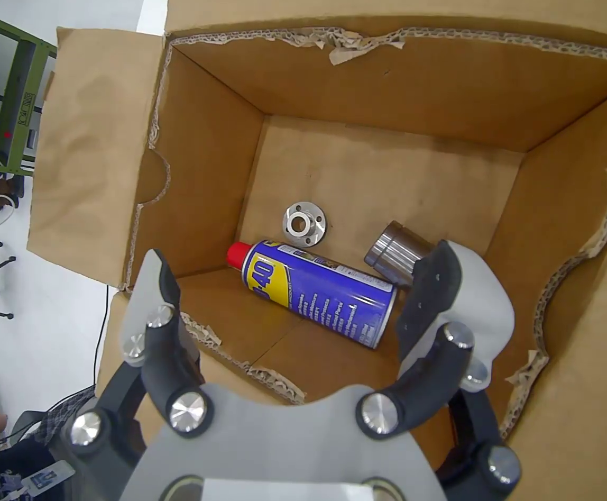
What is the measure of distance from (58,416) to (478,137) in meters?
1.178

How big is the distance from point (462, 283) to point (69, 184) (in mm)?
317

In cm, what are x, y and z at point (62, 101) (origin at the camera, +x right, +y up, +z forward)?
(-22.4, 13.8, 20.6)

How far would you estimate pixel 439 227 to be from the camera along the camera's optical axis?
258 mm

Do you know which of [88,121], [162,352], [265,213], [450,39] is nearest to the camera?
[162,352]

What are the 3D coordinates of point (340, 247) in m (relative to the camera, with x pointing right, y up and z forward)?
(0.042, 0.002, 0.301)

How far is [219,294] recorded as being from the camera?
0.905ft

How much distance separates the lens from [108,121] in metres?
0.204

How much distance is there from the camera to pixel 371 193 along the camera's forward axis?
0.281 m

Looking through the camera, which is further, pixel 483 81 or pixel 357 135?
pixel 357 135

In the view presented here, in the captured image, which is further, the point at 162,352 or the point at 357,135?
the point at 357,135

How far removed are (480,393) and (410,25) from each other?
6.47 inches

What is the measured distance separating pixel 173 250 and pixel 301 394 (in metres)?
0.196

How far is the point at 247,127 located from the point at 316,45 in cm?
17.3

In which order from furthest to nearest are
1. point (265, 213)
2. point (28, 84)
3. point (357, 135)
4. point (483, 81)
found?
point (28, 84) > point (265, 213) > point (357, 135) > point (483, 81)

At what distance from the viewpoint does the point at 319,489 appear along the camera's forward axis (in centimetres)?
4.7

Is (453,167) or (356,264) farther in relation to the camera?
(356,264)

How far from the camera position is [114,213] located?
22.0 cm

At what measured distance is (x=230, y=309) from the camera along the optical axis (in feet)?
0.832

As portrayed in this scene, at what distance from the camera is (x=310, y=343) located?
0.783 feet

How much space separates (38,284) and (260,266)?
253.3 centimetres

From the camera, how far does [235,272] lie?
355mm

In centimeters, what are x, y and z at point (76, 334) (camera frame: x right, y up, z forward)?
(-152.9, -56.7, 159.1)
